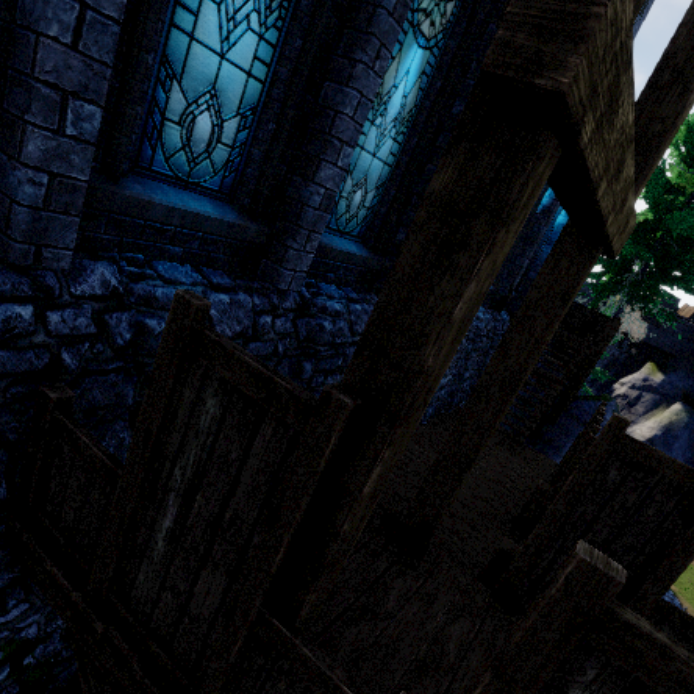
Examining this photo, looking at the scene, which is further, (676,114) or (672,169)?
(672,169)

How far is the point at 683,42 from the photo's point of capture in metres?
4.07

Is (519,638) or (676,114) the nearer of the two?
(519,638)

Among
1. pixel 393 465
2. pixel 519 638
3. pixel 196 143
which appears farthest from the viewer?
pixel 196 143

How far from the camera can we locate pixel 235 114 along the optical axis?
16.0ft

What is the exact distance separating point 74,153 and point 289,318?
3.34 meters

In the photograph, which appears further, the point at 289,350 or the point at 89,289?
the point at 289,350

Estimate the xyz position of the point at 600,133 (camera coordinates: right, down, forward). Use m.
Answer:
(0.95, -0.79, 2.04)

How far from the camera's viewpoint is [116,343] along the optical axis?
4007mm

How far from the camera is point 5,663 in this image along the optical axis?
385 cm

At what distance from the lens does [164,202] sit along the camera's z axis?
437 centimetres

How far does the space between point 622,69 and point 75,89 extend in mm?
2993

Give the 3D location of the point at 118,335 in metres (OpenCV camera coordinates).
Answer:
(-1.90, -0.08, 4.02)

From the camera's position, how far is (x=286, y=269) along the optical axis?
5829mm

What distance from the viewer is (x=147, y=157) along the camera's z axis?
4.31 m

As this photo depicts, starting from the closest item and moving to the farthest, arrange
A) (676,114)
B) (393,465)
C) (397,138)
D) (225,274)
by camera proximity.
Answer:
(393,465), (676,114), (225,274), (397,138)

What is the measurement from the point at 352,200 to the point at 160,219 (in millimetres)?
3395

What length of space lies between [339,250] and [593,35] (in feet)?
18.7

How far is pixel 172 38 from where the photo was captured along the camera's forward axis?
4.05 meters

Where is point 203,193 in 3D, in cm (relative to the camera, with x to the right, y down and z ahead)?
(-143, -149, 497)

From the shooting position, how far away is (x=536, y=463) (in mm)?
13309

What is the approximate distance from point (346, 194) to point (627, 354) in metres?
39.6

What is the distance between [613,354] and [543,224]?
31.5 metres
